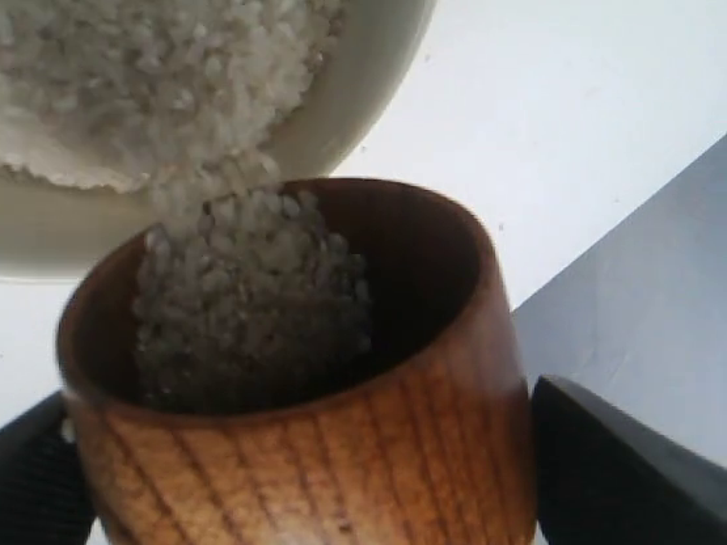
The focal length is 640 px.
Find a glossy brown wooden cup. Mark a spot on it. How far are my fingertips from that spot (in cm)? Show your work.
Where the fingertips would meet: at (315, 463), depth ≈ 12.0 cm
Glossy brown wooden cup: at (322, 480), depth ≈ 7.5 cm
Ahead = object depth - fingertip depth = 7.5 - 12.0 = -4.5 cm
Right of the fingertips ≈ 0.0 cm
Down from the fingertips ≈ -1.1 cm
Distance = sqrt(ahead^2 + right^2 + down^2) = sqrt((-4.5)^2 + 0.0^2 + (-1.1)^2) = 4.6 cm
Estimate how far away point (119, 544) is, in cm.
8.8
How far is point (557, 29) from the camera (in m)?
0.232
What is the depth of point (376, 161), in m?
0.243
